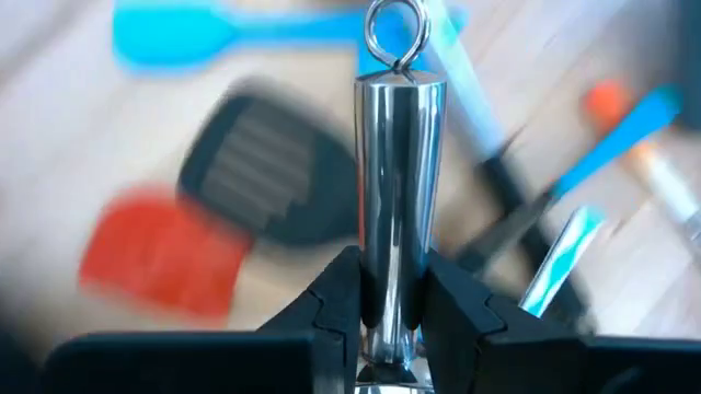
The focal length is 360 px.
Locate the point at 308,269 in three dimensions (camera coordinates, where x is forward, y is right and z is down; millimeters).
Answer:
(214, -27, 42)

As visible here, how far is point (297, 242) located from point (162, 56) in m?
0.139

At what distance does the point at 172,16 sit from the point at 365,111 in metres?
0.202

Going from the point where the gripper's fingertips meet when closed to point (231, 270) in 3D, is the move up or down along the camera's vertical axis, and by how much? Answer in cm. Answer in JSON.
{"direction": "down", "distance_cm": 2.2}

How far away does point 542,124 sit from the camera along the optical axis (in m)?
0.228

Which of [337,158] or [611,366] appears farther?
[337,158]

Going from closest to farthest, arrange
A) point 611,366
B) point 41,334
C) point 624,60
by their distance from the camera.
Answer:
point 611,366
point 41,334
point 624,60

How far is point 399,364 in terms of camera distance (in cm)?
9.1

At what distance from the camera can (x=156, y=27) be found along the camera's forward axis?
0.698 feet

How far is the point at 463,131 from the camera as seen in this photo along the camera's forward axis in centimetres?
22.5

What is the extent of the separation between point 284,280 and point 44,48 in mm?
200

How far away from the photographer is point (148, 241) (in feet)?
0.672

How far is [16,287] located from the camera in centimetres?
20.3

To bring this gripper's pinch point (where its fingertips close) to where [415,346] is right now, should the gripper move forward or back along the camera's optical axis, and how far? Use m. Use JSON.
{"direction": "back", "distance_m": 0.018}

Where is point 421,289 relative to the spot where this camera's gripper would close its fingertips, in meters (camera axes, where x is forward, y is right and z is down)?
(-0.024, 0.006, 0.002)

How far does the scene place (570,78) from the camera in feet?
0.758

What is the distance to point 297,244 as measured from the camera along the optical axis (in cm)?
21.4

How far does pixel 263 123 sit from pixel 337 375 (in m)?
0.194

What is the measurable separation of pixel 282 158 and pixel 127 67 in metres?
0.109

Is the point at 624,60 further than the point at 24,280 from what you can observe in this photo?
Yes

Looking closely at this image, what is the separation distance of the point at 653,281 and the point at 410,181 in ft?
0.802

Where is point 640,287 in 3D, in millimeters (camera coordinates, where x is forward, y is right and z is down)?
(228, 186, 56)

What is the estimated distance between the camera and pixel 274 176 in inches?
8.48

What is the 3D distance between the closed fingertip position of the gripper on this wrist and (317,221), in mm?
111

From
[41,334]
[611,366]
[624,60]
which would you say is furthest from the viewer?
[624,60]

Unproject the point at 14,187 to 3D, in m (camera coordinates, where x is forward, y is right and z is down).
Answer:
(0.206, -0.199, -0.008)
